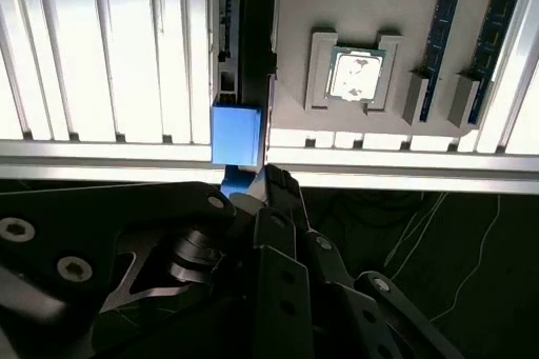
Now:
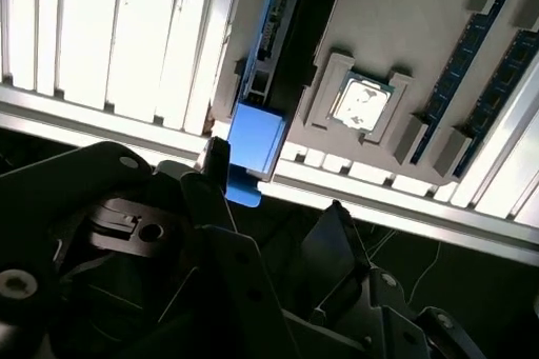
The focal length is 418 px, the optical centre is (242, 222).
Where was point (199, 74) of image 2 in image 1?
[194, 86]
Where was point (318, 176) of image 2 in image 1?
[332, 156]
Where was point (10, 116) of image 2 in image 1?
[37, 167]
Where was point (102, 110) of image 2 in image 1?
[115, 141]
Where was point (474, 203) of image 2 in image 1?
[503, 146]
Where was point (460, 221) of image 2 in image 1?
[495, 168]
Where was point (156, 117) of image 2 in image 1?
[164, 136]
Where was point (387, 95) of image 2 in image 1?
[380, 59]
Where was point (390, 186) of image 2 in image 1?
[408, 149]
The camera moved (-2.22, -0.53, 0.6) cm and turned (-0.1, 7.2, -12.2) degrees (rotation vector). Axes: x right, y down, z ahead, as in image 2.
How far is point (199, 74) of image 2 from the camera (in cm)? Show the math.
In image 1: (194, 86)
Lens distortion: small
Corrected for the turn = (194, 86) rotated by (0.1, -7.2, 12.2) degrees = (171, 70)
Parallax in x = 171 - 199 = -28 px
Pixels from centre = 171 - 242 = -71 px
Depth = (focal length * move right - pixels from centre * move ahead) / parallax = (418 * (-2.22) - (-71) * 0.6) / (-28) = (-927.96 - (-42.6)) / (-28) = -885.36 / (-28) = 31.6 cm
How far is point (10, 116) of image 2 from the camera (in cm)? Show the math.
In image 1: (37, 167)
Lens distortion: small
Corrected for the turn = (37, 167) rotated by (0.1, -7.2, 12.2) degrees = (-14, 111)
Parallax in x = -14 - 10 = -24 px
Pixels from centre = -14 - 242 = -256 px
Depth = (focal length * move right - pixels from centre * move ahead) / parallax = (418 * (-2.22) - (-256) * 0.6) / (-24) = (-927.96 - (-153.6)) / (-24) = -774.36 / (-24) = 32.3 cm
